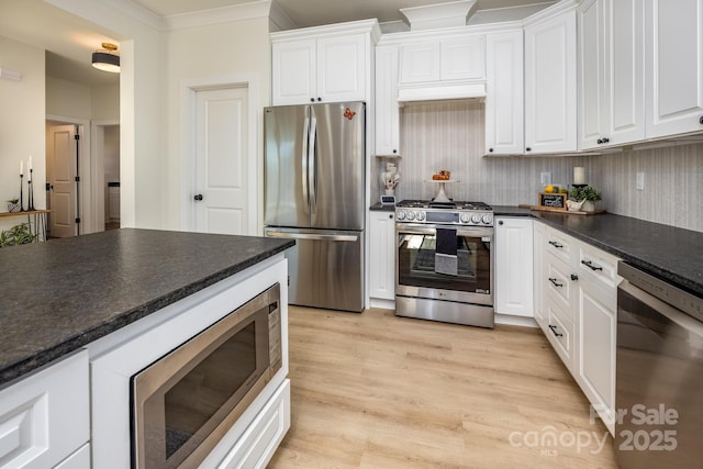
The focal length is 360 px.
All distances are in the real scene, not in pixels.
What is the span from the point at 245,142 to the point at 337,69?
1.15 meters

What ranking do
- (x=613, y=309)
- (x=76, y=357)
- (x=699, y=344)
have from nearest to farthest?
(x=76, y=357) < (x=699, y=344) < (x=613, y=309)

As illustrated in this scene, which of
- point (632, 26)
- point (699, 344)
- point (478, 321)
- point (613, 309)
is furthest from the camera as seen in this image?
point (478, 321)

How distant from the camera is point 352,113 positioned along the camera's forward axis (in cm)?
314

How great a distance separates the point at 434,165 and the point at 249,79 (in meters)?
1.99

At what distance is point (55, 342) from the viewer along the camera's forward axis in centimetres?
59

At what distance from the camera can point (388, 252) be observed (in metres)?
3.31

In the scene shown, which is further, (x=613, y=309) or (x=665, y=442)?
(x=613, y=309)

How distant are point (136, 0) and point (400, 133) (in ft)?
8.92

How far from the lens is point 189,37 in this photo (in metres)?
3.64

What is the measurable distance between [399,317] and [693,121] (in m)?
2.31

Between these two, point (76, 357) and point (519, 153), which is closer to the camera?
point (76, 357)

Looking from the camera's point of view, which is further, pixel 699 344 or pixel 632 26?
pixel 632 26

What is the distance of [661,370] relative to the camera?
110 cm

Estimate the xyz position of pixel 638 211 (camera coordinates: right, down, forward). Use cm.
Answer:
(191, -15, 241)

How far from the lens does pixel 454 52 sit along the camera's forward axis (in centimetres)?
315

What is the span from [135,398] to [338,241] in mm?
2547

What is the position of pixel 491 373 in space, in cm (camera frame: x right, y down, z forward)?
(87, 87, 225)

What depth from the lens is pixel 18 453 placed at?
553 millimetres

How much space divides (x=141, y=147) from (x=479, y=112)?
3.29 m

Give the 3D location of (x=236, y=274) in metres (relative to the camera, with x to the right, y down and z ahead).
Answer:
(-0.38, 0.13, 1.21)

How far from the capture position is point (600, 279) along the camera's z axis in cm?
164

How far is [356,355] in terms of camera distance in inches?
98.6
